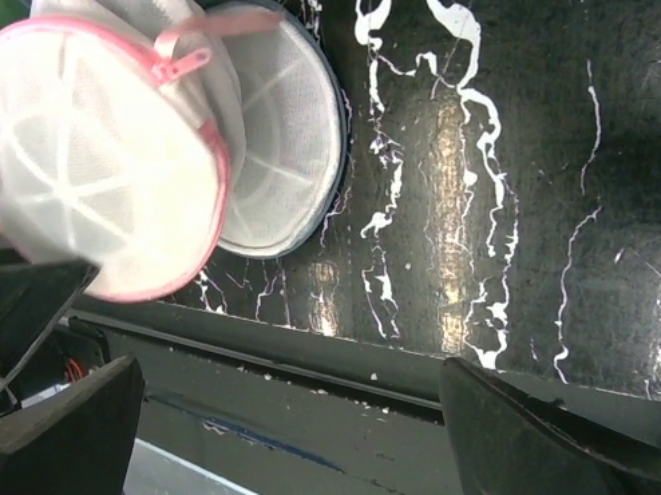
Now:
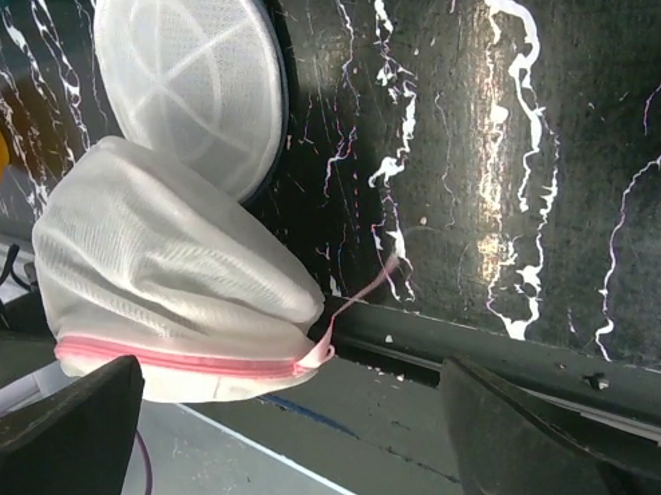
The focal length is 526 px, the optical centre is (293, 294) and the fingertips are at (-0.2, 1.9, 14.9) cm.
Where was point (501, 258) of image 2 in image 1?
[473, 297]
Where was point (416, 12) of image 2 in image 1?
[403, 98]
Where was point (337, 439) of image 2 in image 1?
[324, 476]
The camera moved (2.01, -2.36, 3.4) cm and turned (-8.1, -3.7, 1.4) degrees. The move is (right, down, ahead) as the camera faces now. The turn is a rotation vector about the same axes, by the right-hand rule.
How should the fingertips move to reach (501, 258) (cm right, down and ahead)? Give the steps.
Same point in image 1: (473, 297)
Lens distortion: small
Corrected for the turn = (473, 297) rotated by (8.1, 3.7, -1.4) degrees = (513, 216)
Disparity in y = 216 - 258 = -42 px
Pixels from centre = 216 - 294 = -78 px
Depth = (focal length * move down - pixels from centre * move ahead) / disparity = (526 * (-2.36) - (-78) * 3.4) / (-42) = (-1241.36 - (-265.2)) / (-42) = -976.16 / (-42) = 23.2 cm
Right of the camera = (x - centre x) * depth / focal length = (501 - 293) * 23.2 / 526 = 9.2 cm
Down from the camera = (y - centre y) * depth / focal length = (258 - 294) * 23.2 / 526 = -1.6 cm
From the fingertips = (right, down, depth) - fingertips = (9.2, -1.6, 23.2) - (-0.2, 1.9, 14.9) = (9.4, -3.5, 8.3) cm
Would closing now pinch that exact spot? no
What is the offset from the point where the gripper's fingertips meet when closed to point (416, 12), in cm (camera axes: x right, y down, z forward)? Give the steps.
Same point in image 1: (403, 98)
Lens distortion: small
Corrected for the turn = (403, 98) rotated by (8.1, 3.7, -1.4) degrees = (442, 0)
Disparity in x = 442 - 416 = 26 px
Pixels from centre = 442 - 293 = 149 px
Depth = (focal length * move right - pixels from centre * move ahead) / disparity = (526 * 2.01 - 149 * 3.4) / 26 = (1057.26 - 506.6) / 26 = 550.66 / 26 = 21.2 cm
Right of the camera ≈ 5.1 cm
Down from the camera ≈ -11.5 cm
From the fingertips = (right, down, depth) - fingertips = (5.1, -11.5, 21.2) - (-0.2, 1.9, 14.9) = (5.3, -13.4, 6.3) cm
Would closing now pinch that exact spot? no
